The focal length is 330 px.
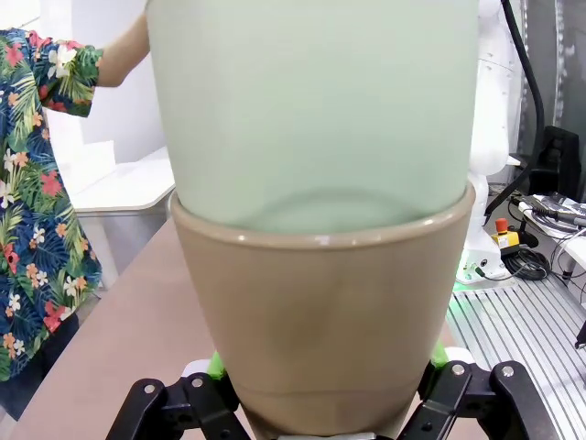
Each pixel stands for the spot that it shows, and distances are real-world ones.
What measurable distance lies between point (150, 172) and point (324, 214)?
4.858ft

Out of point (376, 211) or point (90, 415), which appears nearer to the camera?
point (376, 211)

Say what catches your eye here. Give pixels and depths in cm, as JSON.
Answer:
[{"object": "brown cup", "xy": [320, 322], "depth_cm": 7.1}, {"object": "mint cup", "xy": [312, 110], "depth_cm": 5.6}]

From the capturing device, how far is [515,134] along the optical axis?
10.608ft

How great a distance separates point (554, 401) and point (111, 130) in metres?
2.337

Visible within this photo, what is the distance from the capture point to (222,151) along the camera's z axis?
6.2 centimetres

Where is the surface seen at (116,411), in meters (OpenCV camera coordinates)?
(-0.224, 0.234, 0.332)

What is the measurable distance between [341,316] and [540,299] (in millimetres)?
895

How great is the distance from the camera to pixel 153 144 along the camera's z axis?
2.385 metres

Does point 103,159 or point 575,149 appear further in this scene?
point 575,149

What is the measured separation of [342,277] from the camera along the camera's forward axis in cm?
6.5

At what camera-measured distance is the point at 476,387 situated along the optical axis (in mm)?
83

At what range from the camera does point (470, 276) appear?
2.497 feet

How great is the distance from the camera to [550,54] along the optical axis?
7.709ft

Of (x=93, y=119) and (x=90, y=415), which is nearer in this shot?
(x=90, y=415)

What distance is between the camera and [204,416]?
8.5 cm

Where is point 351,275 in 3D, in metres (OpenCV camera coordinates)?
(0.011, 0.010, 0.065)

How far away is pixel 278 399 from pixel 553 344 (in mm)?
763
